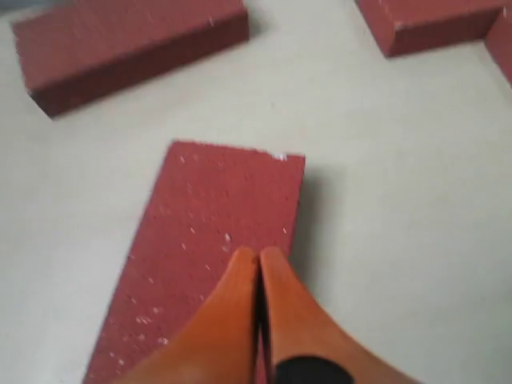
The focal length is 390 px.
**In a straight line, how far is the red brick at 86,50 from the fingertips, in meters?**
0.36 m

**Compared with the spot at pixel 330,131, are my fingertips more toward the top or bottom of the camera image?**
bottom

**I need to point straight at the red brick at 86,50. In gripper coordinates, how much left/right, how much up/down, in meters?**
left 0.17 m / up 0.05 m

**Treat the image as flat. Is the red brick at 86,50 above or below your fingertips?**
above

